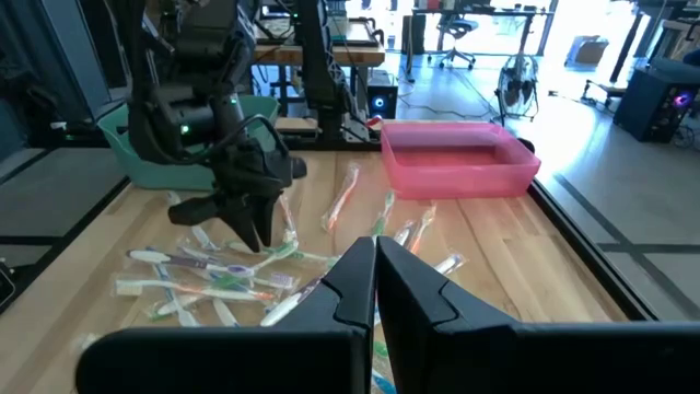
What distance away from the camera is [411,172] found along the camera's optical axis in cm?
58.2

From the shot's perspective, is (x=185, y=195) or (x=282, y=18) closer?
(x=185, y=195)

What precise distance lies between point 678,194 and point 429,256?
2601 millimetres

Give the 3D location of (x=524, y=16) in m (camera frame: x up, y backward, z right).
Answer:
(1.924, -3.824, 1.918)

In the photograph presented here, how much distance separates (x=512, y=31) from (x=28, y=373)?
4.848 metres

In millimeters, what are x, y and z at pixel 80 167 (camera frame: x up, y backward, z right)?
(174, -2344, -1784)

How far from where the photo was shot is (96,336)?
0.375m

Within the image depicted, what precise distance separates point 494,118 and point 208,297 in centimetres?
318.2

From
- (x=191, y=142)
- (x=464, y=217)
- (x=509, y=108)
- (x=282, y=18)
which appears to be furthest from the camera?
(x=509, y=108)

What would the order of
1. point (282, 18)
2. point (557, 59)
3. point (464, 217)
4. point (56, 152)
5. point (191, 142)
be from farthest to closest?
point (557, 59)
point (56, 152)
point (282, 18)
point (464, 217)
point (191, 142)

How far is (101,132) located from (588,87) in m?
4.247

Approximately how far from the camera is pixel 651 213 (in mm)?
2026

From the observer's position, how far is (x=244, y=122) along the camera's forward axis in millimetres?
411

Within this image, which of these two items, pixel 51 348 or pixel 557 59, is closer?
pixel 51 348

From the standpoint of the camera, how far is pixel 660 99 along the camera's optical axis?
8.842 ft

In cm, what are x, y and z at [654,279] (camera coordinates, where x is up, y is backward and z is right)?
(-38.7, -158.9, 138.8)

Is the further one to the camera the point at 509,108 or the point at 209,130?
the point at 509,108

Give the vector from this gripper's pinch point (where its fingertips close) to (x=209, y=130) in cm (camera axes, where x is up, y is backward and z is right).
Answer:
(8.8, -27.9, -16.2)

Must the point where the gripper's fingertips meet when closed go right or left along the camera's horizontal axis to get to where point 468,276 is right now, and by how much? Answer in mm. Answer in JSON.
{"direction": "right", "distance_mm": 147}

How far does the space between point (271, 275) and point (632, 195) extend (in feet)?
8.345

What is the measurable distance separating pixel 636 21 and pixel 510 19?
46.86 inches

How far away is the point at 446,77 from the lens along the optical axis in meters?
4.275

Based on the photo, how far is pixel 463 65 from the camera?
15.309ft

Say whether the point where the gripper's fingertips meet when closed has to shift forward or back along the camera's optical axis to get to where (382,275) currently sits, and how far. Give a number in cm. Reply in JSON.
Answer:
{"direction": "back", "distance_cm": 1.9}

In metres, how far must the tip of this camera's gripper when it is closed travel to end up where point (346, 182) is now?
0.534

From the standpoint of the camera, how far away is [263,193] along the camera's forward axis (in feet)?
1.383

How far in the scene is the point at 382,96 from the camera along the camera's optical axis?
7.227 feet
